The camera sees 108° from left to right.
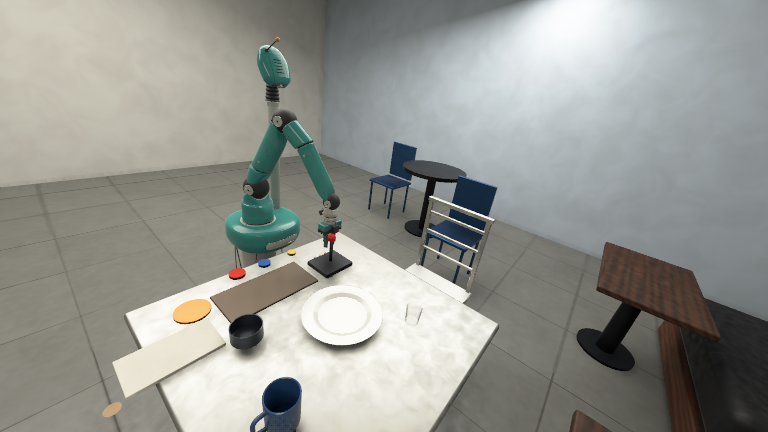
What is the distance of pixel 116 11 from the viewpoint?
128.39 inches

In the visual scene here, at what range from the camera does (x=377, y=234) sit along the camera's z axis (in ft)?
10.639

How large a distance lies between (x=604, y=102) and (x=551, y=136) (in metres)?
0.579

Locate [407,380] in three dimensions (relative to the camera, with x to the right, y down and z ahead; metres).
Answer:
(0.071, 0.499, 0.853)

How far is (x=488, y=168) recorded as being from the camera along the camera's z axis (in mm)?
4013

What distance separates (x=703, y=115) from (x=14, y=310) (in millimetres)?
5564

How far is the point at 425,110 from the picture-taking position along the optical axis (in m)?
4.411

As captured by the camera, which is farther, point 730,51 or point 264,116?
point 264,116

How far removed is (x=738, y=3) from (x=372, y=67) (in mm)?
4100

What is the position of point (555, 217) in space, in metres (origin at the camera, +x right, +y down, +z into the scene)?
(2.210, 0.019, 3.625)

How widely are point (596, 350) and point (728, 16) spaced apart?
10.000 ft

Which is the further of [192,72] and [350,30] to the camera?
[350,30]

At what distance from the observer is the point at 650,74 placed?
2779mm

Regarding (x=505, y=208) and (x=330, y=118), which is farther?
(x=330, y=118)

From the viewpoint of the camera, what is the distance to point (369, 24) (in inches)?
183.77

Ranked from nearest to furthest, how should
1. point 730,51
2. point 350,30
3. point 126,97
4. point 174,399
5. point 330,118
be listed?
point 174,399, point 730,51, point 126,97, point 350,30, point 330,118

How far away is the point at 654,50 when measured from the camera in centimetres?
272.3

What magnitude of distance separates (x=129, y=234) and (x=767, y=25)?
576.9cm

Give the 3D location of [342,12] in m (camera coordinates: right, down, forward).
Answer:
(-0.731, -3.585, 4.955)

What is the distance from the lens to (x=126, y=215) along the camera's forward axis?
2904 millimetres

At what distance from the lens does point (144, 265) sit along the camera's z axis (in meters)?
2.264

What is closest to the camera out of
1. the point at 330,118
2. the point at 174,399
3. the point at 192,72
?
the point at 174,399

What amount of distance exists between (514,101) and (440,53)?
1.301 metres
